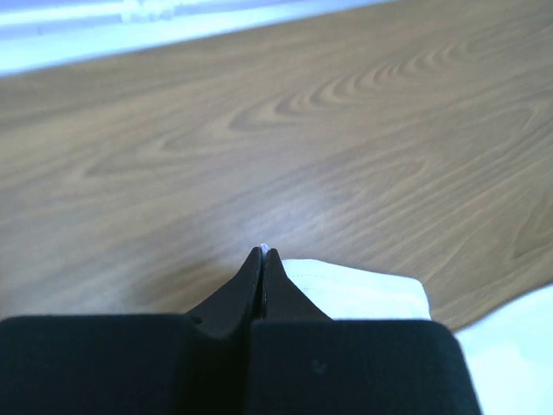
1. What's farther from the viewpoint: the point at (294, 66) or the point at (196, 186)?
a: the point at (196, 186)
b: the point at (294, 66)
b
2. What's farther from the viewpoint: the point at (146, 237) or the point at (497, 50)?
a: the point at (497, 50)
b: the point at (146, 237)
a
3. What's farther from the viewpoint: the point at (179, 89) or the point at (392, 88)?
a: the point at (392, 88)
b: the point at (179, 89)
a
4. How far from the camera would you say the point at (424, 298) is?
a: 25.0 centimetres
b: 17.8 centimetres
a
5. What is the Euclidean distance between the point at (179, 89) and the point at (146, 237)?
a: 9.5 centimetres
b: 15.6 centimetres
a
6. how far is the point at (392, 88) from the point at (294, 66) in real life
a: 12.3 centimetres
b: 8.4 centimetres
c: 18.1 centimetres
d: 26.6 centimetres
b
